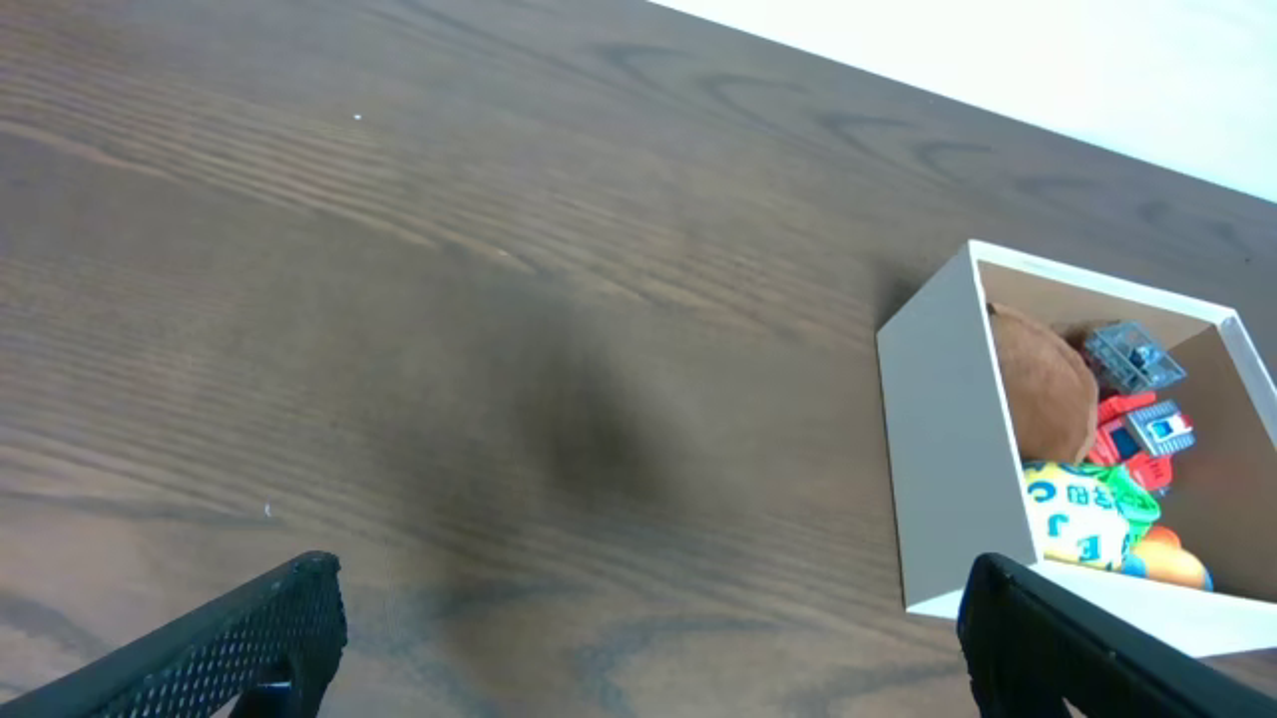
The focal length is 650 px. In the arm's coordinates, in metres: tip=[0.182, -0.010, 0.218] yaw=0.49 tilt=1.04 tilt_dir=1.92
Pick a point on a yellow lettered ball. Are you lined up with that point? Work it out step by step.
Yellow lettered ball: at (1080, 525)
Going straight down, the gripper lands at: (509, 709)
Gap right in the picture ≈ 0.253 m
Gap up in the picture ≈ 0.078 m
Picture right, in the arm's axes = (cos(yaw), sin(yaw)) = (cos(0.49), sin(0.49)) = (0.882, 0.471)
Picture up, in the arm's axes = (-sin(yaw), cos(yaw)) = (-0.471, 0.882)
Move = gap right · picture right + gap up · picture up = 0.253 · (0.882, 0.471) + 0.078 · (-0.471, 0.882) = (0.186, 0.188) m
Goal = tip + move = (0.182, -0.010) + (0.186, 0.188) = (0.368, 0.178) m
Length of the move = √(0.186² + 0.188²) = 0.264 m
Lined up (within 0.02 m)? 0.264 ≥ 0.02, so no
